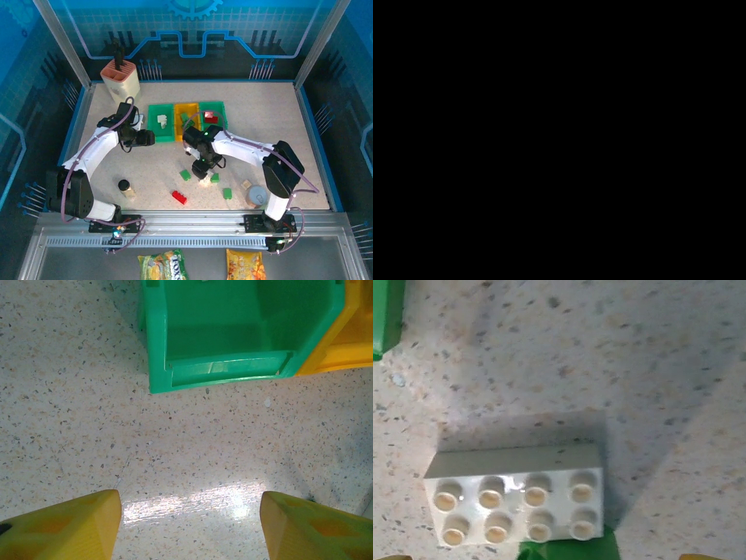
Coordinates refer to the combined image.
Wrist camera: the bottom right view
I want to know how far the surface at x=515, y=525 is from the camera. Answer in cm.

approximately 14.1 centimeters

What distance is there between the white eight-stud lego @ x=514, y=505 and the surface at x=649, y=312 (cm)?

approximately 8.2 centimeters

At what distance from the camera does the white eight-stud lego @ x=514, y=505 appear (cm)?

approximately 13.7 centimeters

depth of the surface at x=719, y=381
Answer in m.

approximately 0.142 meters

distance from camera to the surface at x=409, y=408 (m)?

approximately 0.141 meters

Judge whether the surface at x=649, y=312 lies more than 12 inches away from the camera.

no

